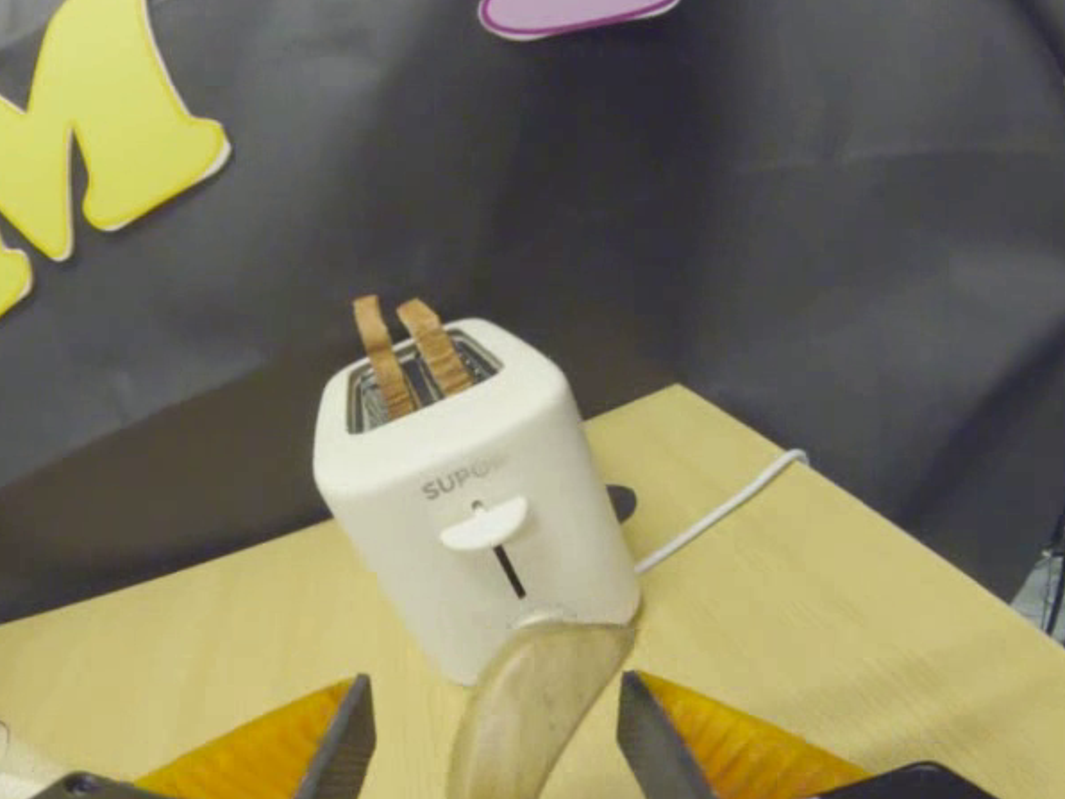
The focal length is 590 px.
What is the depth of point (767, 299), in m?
0.427
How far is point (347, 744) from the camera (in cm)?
11.6
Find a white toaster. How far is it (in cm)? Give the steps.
Pixel: (463, 483)
Edges: (355, 546), (589, 452)
Apparent size = √((589 - 355)² + (546 - 452)²) = 252 px
Physical size ≈ 10.6 cm
Depth = focal length · physical size / apparent size = 590 · 10.6 / 252 = 24.8 cm
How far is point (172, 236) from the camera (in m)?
0.388
